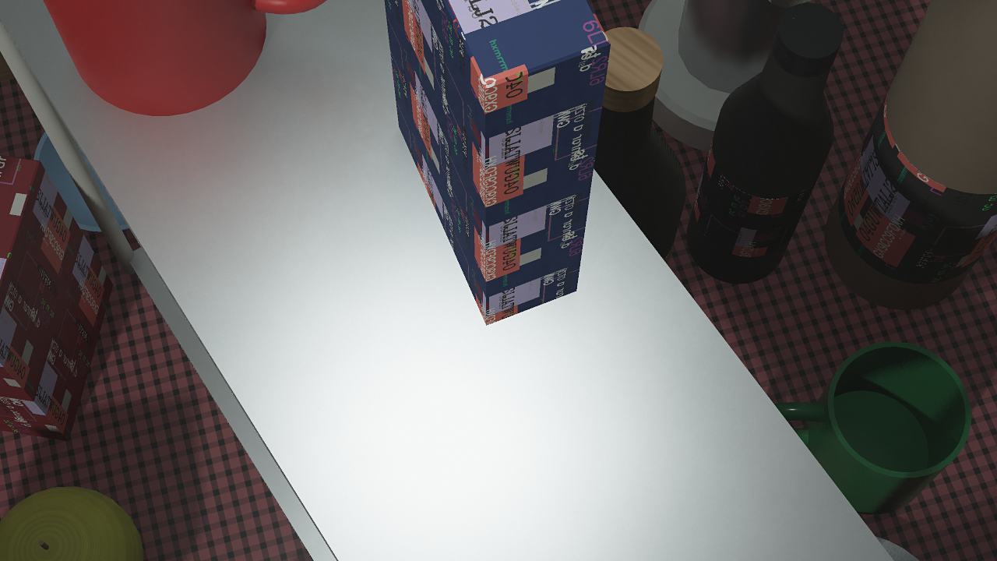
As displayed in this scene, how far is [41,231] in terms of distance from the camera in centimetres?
76.9

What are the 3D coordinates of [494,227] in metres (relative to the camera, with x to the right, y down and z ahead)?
(-0.001, -0.017, 0.477)

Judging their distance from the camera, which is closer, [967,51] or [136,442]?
[967,51]

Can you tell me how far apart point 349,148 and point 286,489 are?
30.9 cm

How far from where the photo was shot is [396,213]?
1.873 feet

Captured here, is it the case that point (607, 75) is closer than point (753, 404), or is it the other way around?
point (753, 404)

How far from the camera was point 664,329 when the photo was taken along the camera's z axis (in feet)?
1.815

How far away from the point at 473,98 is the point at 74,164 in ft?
1.357

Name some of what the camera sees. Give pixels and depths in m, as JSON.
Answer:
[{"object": "mug", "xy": [886, 424], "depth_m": 0.864}, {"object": "box", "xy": [503, 135], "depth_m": 0.423}]

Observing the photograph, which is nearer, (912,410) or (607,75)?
(607,75)

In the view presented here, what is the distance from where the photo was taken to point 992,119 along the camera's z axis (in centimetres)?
69.0

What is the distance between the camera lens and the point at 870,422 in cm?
86.4

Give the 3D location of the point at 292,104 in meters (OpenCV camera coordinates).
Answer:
(-0.080, -0.068, 0.589)

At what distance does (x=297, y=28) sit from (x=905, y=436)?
0.446 meters

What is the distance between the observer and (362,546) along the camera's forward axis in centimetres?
52.2

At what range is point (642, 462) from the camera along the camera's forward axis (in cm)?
53.4

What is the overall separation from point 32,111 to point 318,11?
40.3 centimetres

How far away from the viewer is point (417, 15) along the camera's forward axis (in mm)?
454
